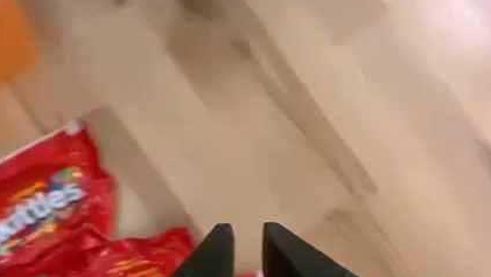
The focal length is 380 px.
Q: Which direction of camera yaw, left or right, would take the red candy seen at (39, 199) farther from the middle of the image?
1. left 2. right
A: 2. right
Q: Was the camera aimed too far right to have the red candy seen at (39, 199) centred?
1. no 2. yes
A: 2. yes
